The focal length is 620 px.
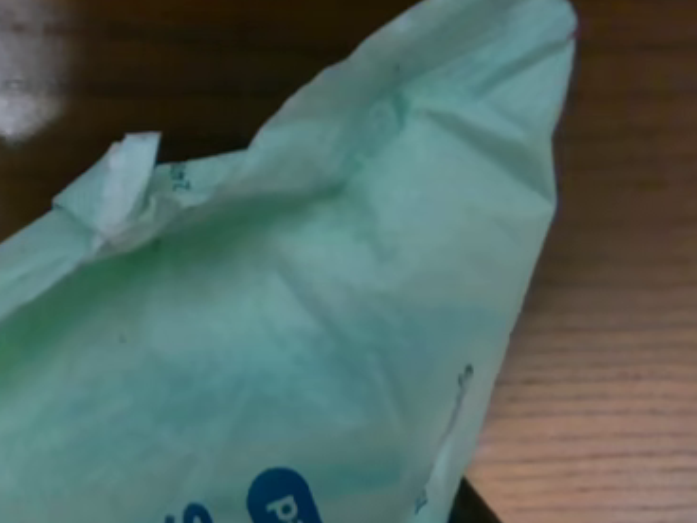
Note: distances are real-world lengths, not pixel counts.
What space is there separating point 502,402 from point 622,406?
0.067ft

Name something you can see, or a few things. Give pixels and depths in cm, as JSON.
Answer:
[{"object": "green packet", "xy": [254, 385], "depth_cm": 6.2}]

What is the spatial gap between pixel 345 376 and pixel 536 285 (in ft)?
0.110

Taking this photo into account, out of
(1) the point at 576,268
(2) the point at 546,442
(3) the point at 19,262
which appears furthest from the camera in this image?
(2) the point at 546,442

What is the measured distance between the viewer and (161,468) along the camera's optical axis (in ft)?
0.195

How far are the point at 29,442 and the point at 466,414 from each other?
4.6cm

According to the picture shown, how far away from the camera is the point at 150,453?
0.059m

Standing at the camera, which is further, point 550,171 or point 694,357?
point 694,357

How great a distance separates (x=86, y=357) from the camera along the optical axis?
0.198 ft

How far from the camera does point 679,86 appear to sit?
70 millimetres

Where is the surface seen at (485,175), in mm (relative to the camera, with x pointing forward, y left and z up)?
(66, -14, 9)

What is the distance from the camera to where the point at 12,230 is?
68mm

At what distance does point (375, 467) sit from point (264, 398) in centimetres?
1.4

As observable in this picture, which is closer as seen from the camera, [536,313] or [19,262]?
[19,262]

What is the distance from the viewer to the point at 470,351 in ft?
0.224

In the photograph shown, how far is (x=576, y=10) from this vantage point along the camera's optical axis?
63 millimetres

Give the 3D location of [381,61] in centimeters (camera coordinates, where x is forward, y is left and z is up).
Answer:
(6.2, -0.3, 2.0)

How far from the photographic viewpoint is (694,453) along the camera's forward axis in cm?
11.1
